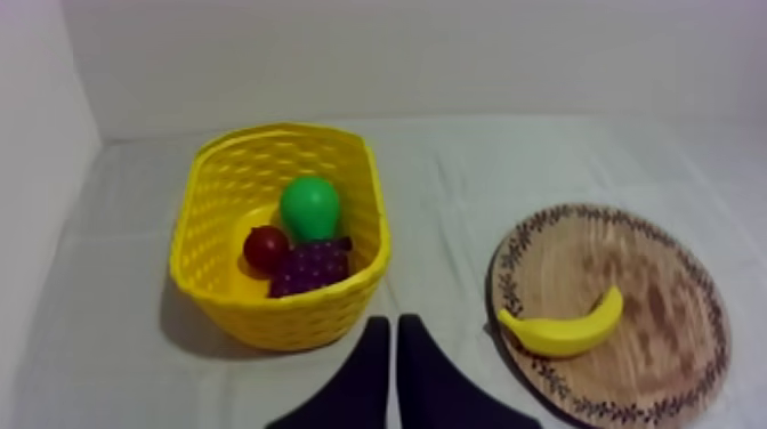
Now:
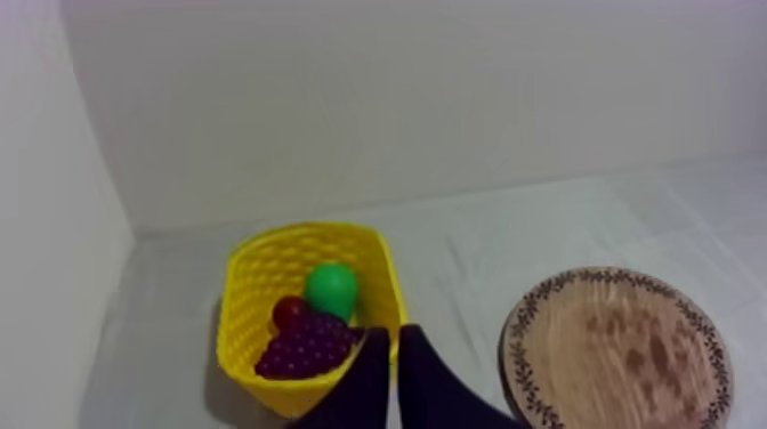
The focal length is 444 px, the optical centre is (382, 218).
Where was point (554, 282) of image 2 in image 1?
[549, 214]
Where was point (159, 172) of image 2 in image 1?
[131, 74]
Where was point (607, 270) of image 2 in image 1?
[606, 209]
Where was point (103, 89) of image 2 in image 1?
out of view
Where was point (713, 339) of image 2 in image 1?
[712, 296]
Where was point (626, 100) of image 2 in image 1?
[634, 40]
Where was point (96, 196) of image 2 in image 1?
[62, 97]
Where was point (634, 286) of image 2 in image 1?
[632, 230]
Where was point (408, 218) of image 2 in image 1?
[394, 134]
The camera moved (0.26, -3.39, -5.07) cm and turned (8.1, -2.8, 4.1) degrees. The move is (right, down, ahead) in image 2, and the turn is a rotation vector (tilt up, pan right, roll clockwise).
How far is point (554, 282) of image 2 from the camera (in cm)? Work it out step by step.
Same point in image 1: (549, 214)
Lens distortion: too large to triangulate
Depth by eye ~ 55.7 cm
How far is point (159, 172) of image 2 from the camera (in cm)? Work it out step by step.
Same point in image 1: (131, 74)
Lens distortion: too large to triangulate
Depth by eye ~ 66.0 cm
